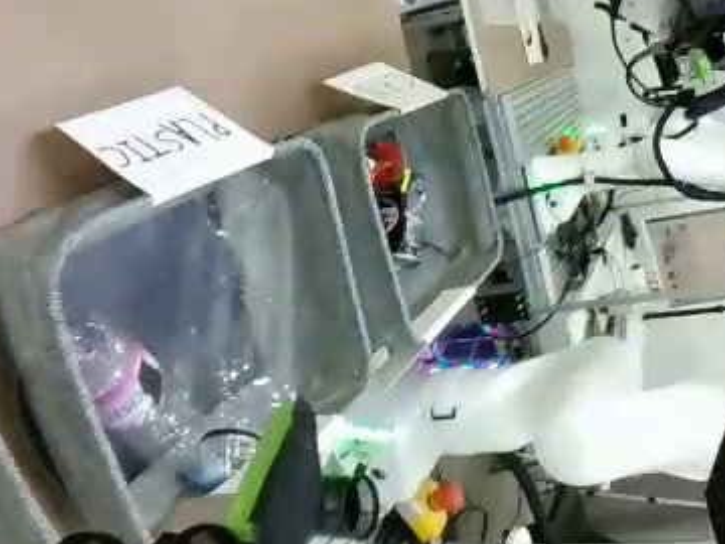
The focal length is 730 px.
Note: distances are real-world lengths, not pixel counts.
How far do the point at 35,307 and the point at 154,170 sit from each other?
105 millimetres

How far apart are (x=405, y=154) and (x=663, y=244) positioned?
1.79m

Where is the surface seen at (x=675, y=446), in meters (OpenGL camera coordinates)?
(0.332, -0.190, -0.719)

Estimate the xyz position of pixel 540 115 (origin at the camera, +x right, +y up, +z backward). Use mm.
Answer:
(479, 425, -1910)

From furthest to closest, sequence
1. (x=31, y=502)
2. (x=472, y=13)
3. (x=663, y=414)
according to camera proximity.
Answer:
(x=472, y=13)
(x=663, y=414)
(x=31, y=502)

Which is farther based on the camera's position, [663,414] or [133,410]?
[663,414]

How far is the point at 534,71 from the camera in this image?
1918 millimetres

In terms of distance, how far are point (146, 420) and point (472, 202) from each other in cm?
48.5

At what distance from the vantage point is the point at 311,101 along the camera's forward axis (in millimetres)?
657

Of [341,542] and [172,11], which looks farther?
[341,542]

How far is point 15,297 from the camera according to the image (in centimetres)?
34.5

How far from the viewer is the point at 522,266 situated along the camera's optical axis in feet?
5.80

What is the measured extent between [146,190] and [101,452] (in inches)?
5.45

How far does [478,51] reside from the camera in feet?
5.18

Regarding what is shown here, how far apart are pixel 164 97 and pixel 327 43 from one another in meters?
0.27

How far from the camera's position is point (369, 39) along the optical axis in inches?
29.81

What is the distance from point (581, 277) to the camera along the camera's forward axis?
6.599 ft

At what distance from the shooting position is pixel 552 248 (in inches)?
71.56

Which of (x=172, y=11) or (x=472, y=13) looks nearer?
(x=172, y=11)

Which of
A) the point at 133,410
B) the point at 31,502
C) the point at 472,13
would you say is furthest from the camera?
the point at 472,13

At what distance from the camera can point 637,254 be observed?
234.8 centimetres

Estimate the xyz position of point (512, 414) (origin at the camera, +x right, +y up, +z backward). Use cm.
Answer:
(16.7, -16.1, -80.3)

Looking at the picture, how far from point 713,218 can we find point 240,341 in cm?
205.7
